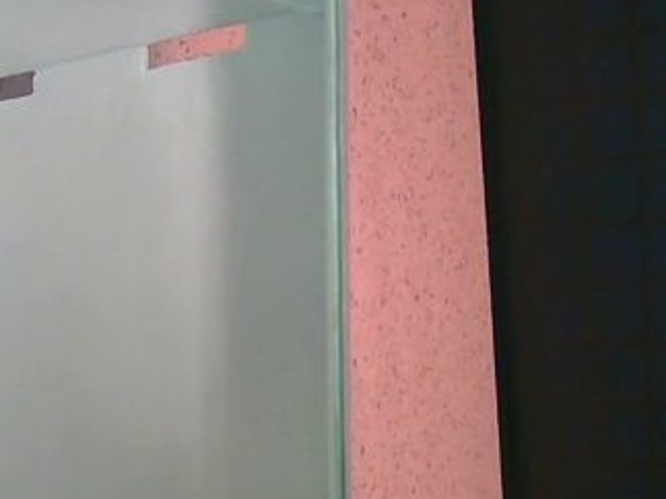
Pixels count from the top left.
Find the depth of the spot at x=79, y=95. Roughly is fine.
around 6 in
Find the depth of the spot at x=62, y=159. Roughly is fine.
around 6 in
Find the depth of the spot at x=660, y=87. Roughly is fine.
around 19 in
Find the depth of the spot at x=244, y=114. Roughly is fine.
around 5 in
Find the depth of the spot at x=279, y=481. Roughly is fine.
around 5 in
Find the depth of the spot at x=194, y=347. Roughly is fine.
around 5 in
